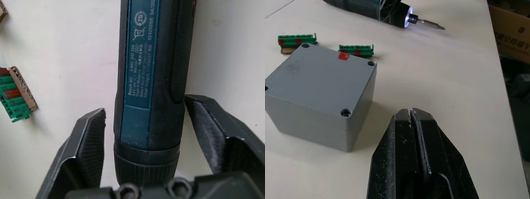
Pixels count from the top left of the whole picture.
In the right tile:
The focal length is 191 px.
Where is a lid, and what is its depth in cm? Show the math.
Position in the image: (316, 79)
Edge pixels: (279, 66), (363, 91)
Size in pixels = √((363 − 279)² + (91 − 66)²) = 88 px
True size ≈ 7.6 cm
Depth = focal length × true size / size in pixels = 191 × 7.6 / 88 = 16.5 cm
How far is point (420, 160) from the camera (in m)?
0.064
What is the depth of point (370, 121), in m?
0.203
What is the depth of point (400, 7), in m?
0.320
